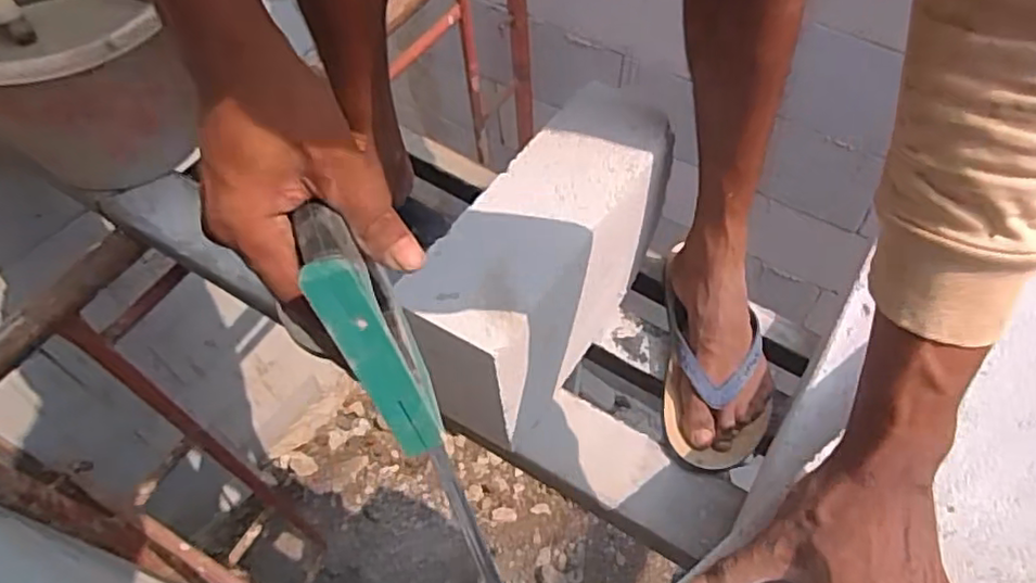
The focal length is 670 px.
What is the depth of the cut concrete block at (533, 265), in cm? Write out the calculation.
Edges: (668, 119), (433, 382)
Physical size: about 33.4 cm
Size in pixels = sqrt((668 - 433)^2 + (382 - 119)^2) = 353 px
Distance from the camera = focal length * physical size / size in pixels = 670 * 33.4 / 353 = 63.4 cm
